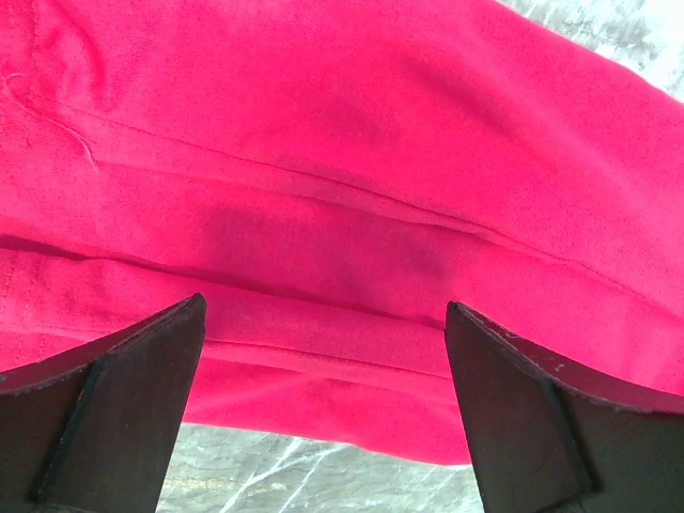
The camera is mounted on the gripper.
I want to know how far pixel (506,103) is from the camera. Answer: Roughly 16.7 centimetres from the viewpoint.
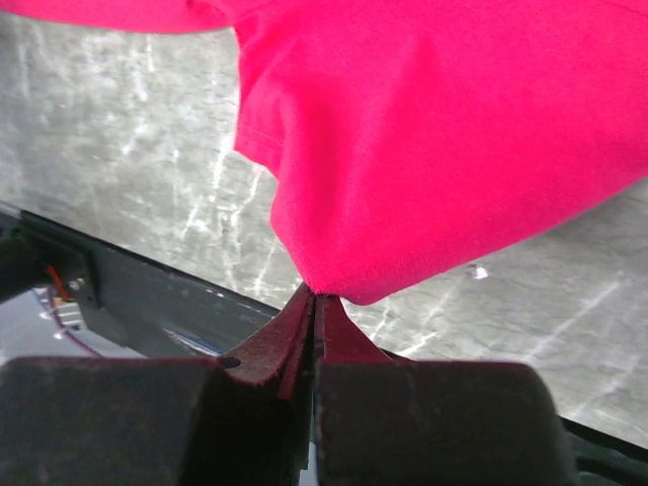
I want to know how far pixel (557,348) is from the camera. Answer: Roughly 19.5 centimetres from the viewpoint.
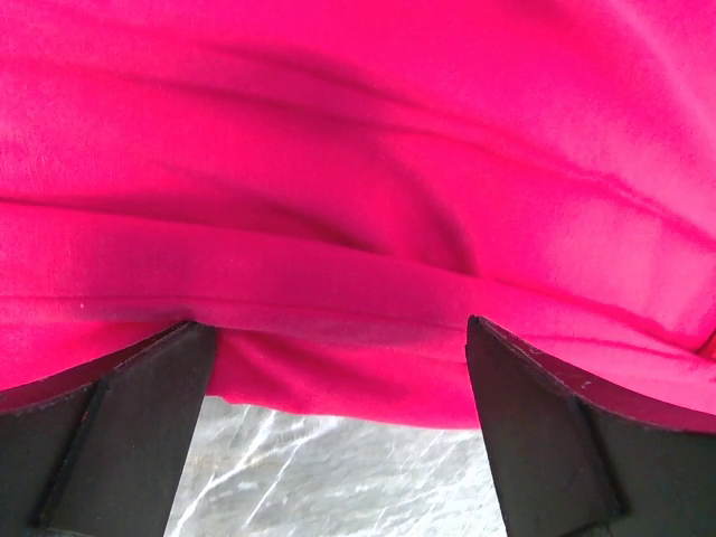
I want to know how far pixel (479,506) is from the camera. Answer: Roughly 26.7 centimetres from the viewpoint.
